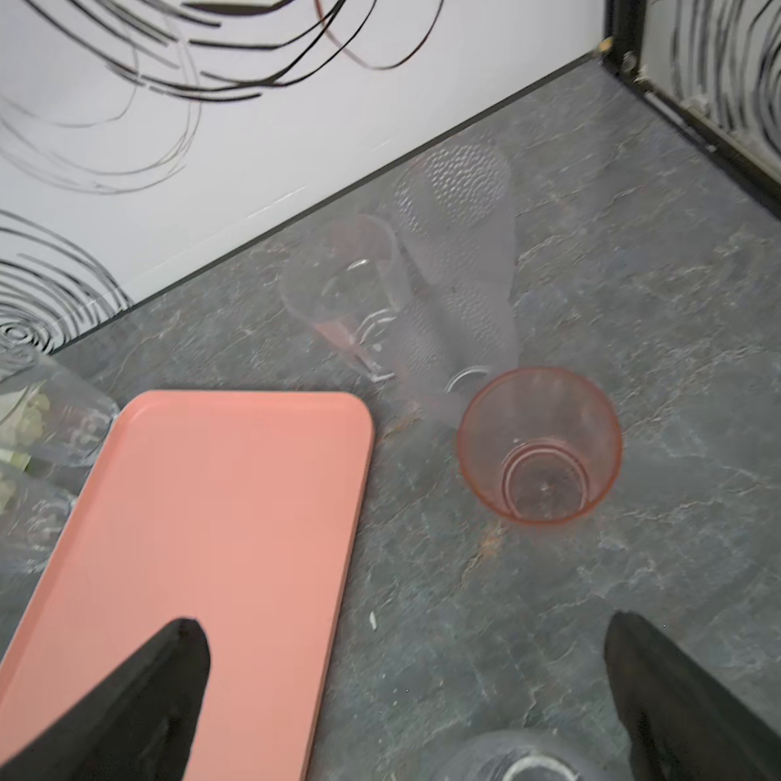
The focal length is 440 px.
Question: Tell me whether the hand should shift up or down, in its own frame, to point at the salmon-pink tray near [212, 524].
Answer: Down.

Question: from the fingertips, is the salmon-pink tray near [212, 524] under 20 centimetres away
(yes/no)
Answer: No.

